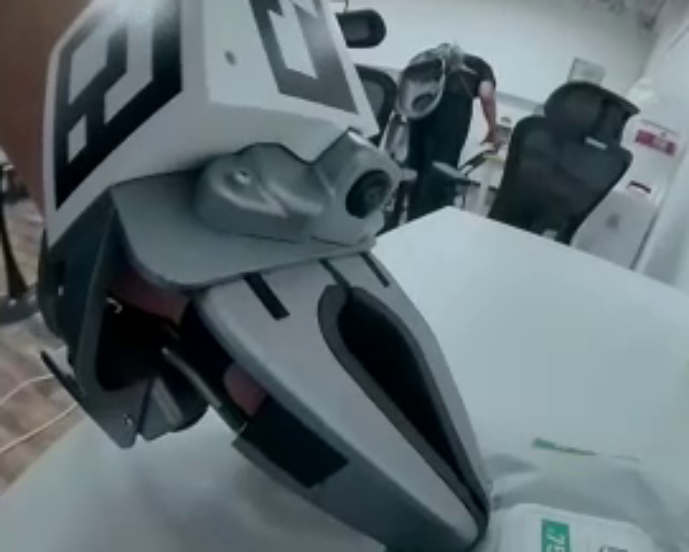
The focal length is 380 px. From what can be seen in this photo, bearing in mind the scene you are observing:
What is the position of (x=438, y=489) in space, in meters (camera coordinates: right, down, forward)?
(0.023, 0.059, 0.096)

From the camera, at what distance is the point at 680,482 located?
154 mm

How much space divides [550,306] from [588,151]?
3.688 feet

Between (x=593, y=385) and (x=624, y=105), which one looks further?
(x=624, y=105)

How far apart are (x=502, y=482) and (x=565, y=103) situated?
1357 millimetres

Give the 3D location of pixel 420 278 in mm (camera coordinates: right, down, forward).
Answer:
(80, 1, 423)

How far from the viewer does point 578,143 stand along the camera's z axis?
1.199 m

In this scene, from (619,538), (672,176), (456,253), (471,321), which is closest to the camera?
(619,538)

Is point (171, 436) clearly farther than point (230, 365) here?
Yes

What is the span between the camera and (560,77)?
4.274 meters

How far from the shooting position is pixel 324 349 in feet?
0.353

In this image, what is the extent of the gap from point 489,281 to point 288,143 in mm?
367

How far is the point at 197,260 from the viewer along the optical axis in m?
0.096

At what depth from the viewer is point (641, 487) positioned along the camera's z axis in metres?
0.107

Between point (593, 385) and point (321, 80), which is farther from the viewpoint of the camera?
point (593, 385)

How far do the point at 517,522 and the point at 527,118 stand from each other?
4.468ft

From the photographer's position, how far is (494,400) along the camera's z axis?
0.771ft

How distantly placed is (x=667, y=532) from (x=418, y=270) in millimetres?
370

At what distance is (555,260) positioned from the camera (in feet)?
1.825

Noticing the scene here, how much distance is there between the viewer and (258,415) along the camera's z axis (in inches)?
3.79

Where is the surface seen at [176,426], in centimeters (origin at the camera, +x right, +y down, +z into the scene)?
(-6.4, 5.0, 14.1)

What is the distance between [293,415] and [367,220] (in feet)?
0.254

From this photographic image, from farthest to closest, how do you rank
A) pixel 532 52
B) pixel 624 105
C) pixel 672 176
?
pixel 532 52 → pixel 672 176 → pixel 624 105
